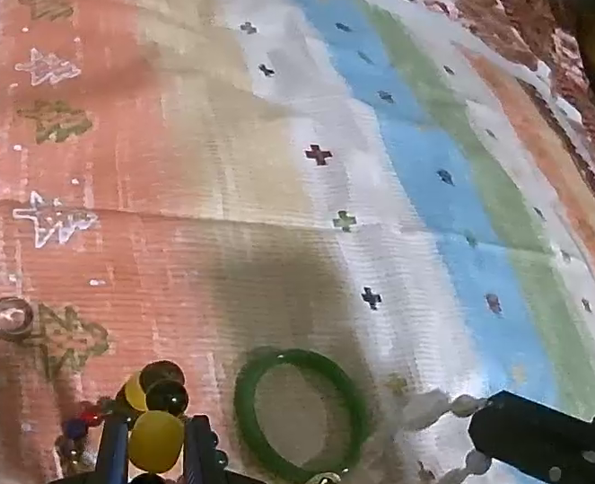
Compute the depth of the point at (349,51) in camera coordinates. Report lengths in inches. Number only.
22.3
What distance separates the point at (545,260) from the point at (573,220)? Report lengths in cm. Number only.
17.3
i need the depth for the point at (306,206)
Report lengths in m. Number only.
0.368
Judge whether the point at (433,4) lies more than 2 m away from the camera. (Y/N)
N
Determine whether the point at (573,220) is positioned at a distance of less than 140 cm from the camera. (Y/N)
Y
